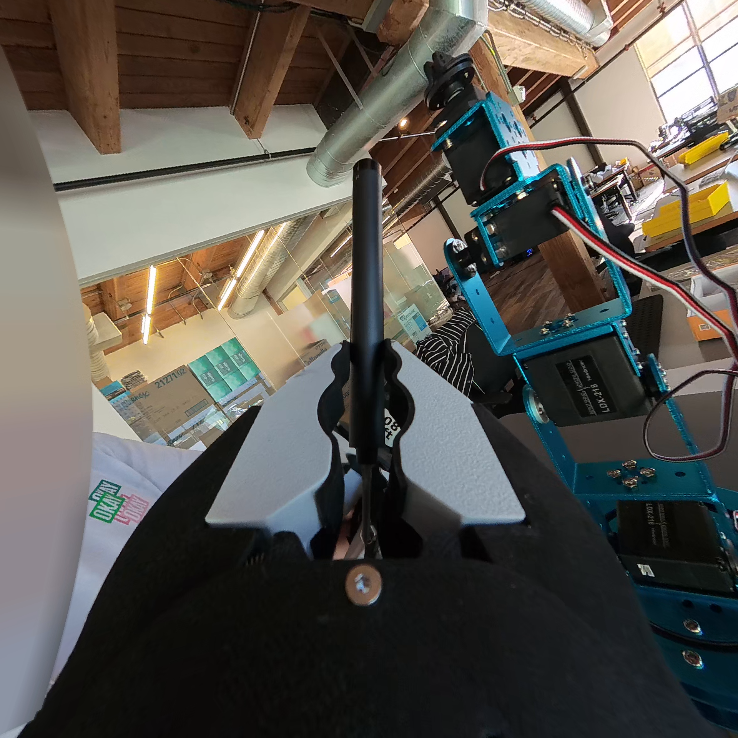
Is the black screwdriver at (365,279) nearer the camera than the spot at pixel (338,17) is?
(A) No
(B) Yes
B

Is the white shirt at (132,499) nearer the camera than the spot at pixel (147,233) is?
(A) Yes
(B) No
A

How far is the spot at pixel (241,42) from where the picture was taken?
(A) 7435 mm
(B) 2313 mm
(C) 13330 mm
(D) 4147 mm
B

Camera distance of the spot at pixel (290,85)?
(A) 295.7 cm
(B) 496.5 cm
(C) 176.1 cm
A

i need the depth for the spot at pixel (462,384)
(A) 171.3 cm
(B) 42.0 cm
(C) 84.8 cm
A

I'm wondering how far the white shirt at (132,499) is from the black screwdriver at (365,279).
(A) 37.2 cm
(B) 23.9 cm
A

